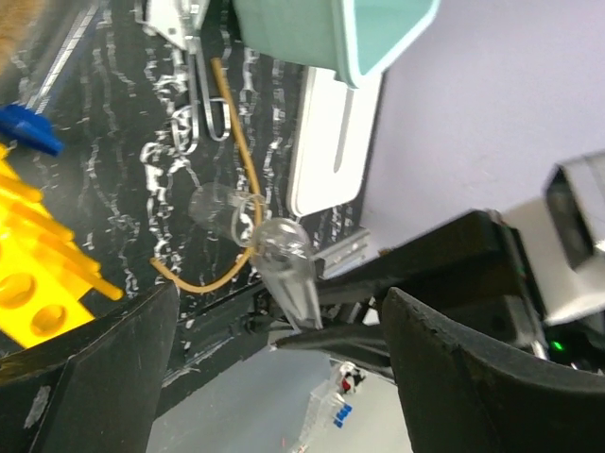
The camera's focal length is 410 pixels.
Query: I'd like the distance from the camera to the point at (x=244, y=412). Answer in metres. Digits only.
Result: 0.694
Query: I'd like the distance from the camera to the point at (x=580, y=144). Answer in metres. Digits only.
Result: 0.668
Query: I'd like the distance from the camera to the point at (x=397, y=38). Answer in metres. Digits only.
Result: 0.432
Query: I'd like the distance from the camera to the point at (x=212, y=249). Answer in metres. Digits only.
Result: 0.497
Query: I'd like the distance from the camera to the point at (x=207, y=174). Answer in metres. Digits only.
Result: 0.451
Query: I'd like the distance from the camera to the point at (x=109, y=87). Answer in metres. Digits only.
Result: 0.326
